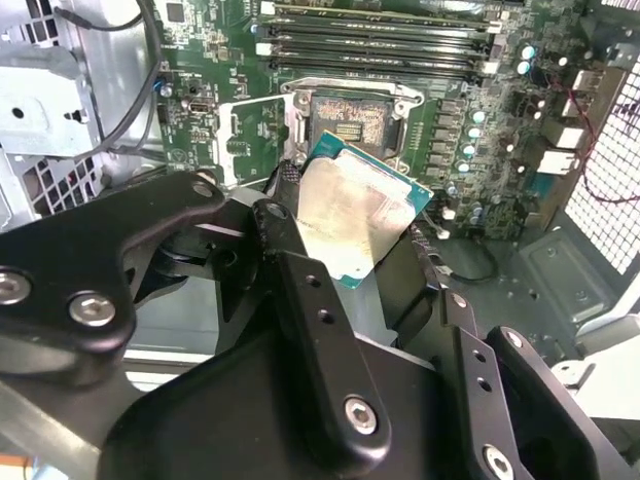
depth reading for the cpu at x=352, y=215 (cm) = 14
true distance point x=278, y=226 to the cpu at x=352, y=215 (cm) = 4
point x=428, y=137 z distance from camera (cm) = 31
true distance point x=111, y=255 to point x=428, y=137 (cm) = 28
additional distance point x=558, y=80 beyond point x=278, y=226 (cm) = 17
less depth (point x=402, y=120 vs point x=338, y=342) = point x=338, y=342
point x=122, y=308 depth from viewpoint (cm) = 6
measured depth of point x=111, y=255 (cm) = 7
